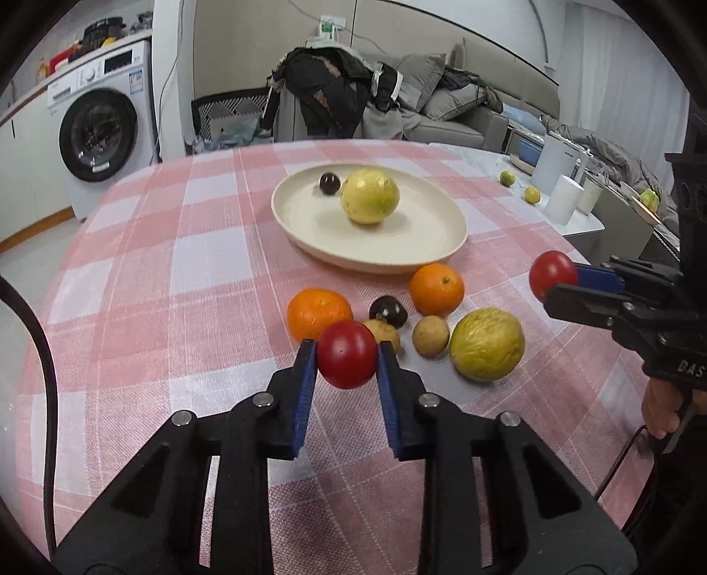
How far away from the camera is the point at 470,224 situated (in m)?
0.306

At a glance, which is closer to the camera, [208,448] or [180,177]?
[208,448]

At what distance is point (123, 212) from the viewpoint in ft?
0.852

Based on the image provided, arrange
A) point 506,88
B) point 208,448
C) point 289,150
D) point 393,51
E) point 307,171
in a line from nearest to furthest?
point 208,448, point 307,171, point 289,150, point 393,51, point 506,88

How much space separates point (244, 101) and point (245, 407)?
1836mm

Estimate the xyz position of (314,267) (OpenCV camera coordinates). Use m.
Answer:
(-0.026, -0.008, 0.222)

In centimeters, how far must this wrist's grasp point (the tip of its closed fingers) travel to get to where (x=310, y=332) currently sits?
2.8

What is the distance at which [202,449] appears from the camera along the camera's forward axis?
0.061m

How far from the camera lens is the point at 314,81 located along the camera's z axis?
84.9 cm

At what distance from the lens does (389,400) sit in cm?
8.5

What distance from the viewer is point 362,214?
0.815 ft

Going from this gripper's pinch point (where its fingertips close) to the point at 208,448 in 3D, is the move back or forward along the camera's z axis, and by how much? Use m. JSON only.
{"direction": "back", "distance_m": 0.067}

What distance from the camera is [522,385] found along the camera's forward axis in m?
0.156

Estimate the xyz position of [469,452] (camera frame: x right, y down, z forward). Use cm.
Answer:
(3.2, 4.5, 5.4)

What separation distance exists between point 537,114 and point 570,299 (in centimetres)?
329.6

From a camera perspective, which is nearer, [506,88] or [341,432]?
[341,432]

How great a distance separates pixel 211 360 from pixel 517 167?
121.9 cm

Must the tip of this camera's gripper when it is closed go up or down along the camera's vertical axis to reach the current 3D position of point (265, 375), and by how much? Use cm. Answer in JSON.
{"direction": "down", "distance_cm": 2.4}

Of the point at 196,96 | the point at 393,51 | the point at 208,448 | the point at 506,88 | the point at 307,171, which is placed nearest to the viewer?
the point at 208,448

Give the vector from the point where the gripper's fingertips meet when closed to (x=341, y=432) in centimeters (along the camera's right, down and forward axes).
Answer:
(-0.2, 5.0, 0.1)

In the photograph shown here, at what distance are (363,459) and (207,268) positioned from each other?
18.5 cm

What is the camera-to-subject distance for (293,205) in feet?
0.896

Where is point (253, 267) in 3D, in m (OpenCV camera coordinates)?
(-0.076, -0.008, 0.214)

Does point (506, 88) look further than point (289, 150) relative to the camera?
Yes

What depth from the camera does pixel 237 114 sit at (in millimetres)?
1409

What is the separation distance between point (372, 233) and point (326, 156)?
0.226 m

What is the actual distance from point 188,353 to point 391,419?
0.453 feet
